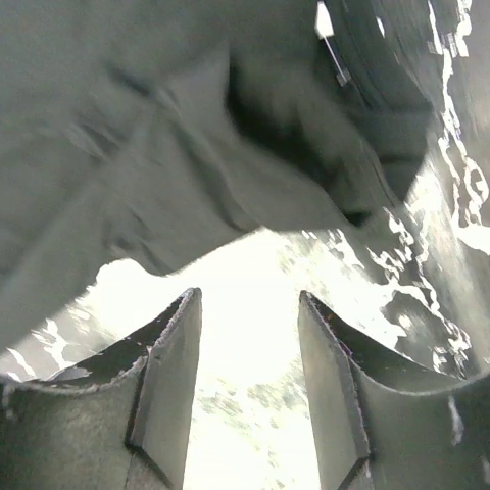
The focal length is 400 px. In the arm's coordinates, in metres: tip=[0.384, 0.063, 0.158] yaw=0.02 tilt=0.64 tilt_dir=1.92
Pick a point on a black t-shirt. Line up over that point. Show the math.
Black t-shirt: at (105, 143)
Where the gripper would land: (295, 225)
Error right in the picture ≈ -0.146 m
Error up in the picture ≈ 0.055 m
Picture right, in the arm's axes = (cos(yaw), sin(yaw)) = (cos(0.02), sin(0.02)) = (1.000, 0.020)
Picture up, in the arm's axes = (-sin(yaw), cos(yaw)) = (-0.020, 1.000)
Move = error right · picture right + error up · picture up = -0.146 · (1.000, 0.020) + 0.055 · (-0.020, 1.000) = (-0.147, 0.052) m
Goal = tip + move = (0.384, 0.063) + (-0.147, 0.052) = (0.237, 0.115) m
Distance to move = √((-0.147)² + 0.052²) = 0.156 m
Already lined up (within 0.02 m)? 0.156 ≥ 0.02, so no
